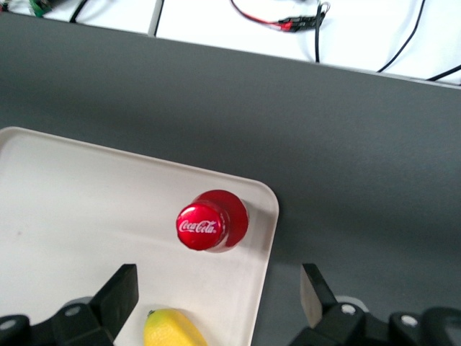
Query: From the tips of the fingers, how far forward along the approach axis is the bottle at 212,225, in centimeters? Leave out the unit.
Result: 2.2
